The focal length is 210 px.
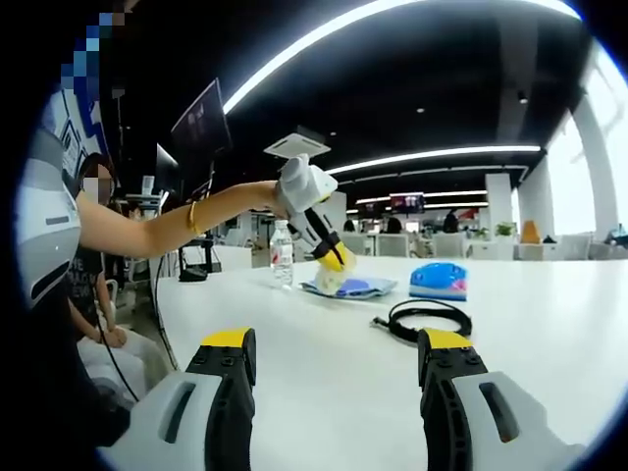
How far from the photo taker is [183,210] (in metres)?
0.29

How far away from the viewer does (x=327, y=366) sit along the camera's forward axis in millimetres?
192

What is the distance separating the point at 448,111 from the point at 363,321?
374.5cm

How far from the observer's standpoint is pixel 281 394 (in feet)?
0.46

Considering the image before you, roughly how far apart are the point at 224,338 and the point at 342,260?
30.7 cm

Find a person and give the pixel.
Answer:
(93, 245)

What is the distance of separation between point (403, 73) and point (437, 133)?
1821 mm

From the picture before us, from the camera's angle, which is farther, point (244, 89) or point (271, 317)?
point (244, 89)

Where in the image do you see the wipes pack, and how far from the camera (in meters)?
[355,287], 0.468 meters

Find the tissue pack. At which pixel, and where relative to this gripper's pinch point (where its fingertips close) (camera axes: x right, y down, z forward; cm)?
(439, 280), offset (21.6, 3.2, 27.5)

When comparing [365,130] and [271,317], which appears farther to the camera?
[365,130]

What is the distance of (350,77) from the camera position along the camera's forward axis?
2168mm

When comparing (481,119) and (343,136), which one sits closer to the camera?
(481,119)

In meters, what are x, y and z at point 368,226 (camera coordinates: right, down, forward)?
(0.787, -0.292, 4.609)

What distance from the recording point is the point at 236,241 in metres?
2.73

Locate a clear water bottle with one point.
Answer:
(283,253)

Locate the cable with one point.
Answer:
(427, 319)

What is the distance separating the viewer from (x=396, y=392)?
0.14 metres

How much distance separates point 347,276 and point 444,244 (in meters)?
2.89

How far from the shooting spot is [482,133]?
2989 millimetres

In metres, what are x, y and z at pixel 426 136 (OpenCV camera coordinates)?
(1.883, -2.070, 3.561)

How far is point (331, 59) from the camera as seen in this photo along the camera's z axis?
184.0 centimetres
